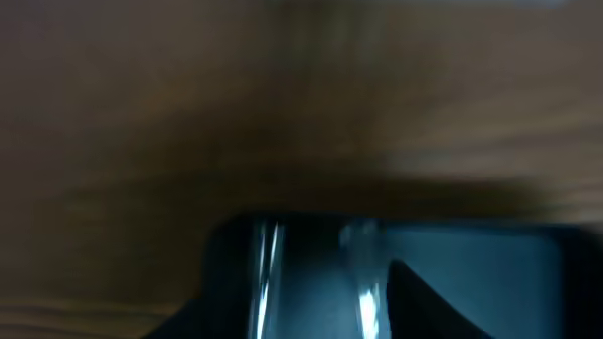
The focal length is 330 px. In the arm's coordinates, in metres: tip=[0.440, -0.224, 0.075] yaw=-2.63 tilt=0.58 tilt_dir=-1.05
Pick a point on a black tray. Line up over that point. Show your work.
Black tray: pixel (483, 269)
Where the gripper would land: (318, 242)
Gap right in the picture ≈ 0.088 m
Gap up in the picture ≈ -0.010 m
Picture right, in the arm's axes = (cos(yaw), sin(yaw)) = (cos(-2.63), sin(-2.63)) = (-0.872, -0.490)
Picture up, in the arm's axes = (-sin(yaw), cos(yaw)) = (0.490, -0.872)
Move = gap right × picture right + gap up × picture up = 0.088 × (-0.872, -0.490) + (-0.010) × (0.490, -0.872) = (-0.082, -0.034) m
Target = tip + move = (0.440, -0.224) + (-0.082, -0.034) = (0.358, -0.258) m
Distance to move = √((-0.082)² + (-0.034)²) = 0.089 m
Lined up to begin with (within 0.02 m)? 0.089 ≥ 0.02, so no
